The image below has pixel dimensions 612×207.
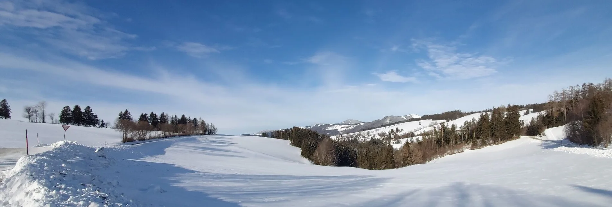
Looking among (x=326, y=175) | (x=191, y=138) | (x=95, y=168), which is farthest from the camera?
(x=191, y=138)

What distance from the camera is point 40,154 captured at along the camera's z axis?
10.9m

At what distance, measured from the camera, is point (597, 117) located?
1293 inches

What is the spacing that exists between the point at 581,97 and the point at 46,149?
302ft

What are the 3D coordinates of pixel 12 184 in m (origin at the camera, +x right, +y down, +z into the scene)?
(-7.61, 2.12, 6.95)

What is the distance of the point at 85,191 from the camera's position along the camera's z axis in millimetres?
7312

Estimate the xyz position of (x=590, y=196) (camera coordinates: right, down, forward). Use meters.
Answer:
(11.29, 3.70, 10.64)

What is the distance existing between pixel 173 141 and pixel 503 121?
66725 mm

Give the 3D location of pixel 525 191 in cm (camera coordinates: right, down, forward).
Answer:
(1050, 423, 1284)

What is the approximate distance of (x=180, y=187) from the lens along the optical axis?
456 inches

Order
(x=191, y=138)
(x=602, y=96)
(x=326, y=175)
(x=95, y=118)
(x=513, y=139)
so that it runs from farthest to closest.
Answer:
(x=95, y=118) > (x=191, y=138) > (x=513, y=139) > (x=602, y=96) > (x=326, y=175)

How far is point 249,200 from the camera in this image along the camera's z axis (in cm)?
998

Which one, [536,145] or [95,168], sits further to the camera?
[536,145]

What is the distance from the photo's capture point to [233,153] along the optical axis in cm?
4912

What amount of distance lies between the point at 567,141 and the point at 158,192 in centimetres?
5513

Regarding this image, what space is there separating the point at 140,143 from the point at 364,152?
4637 cm

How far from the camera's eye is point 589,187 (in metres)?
12.4

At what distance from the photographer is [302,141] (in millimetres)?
77125

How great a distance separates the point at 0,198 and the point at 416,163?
2217 inches

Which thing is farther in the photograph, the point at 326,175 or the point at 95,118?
the point at 95,118

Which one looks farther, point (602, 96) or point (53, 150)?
point (602, 96)

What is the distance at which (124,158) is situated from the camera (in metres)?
21.3

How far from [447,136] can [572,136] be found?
110 feet
